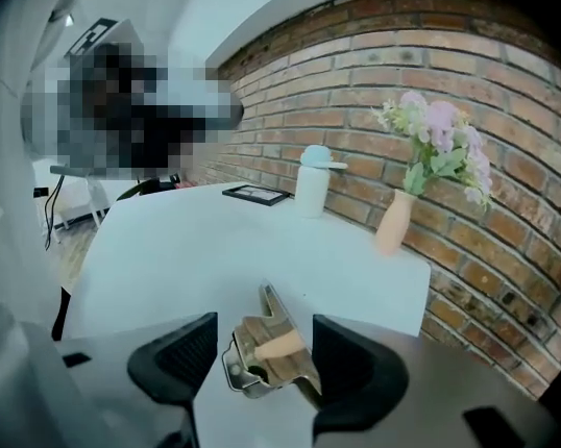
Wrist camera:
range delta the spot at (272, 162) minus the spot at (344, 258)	341 millimetres
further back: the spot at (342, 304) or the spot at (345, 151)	the spot at (345, 151)
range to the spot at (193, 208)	398 millimetres
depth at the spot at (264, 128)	600 millimetres
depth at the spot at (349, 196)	418 millimetres
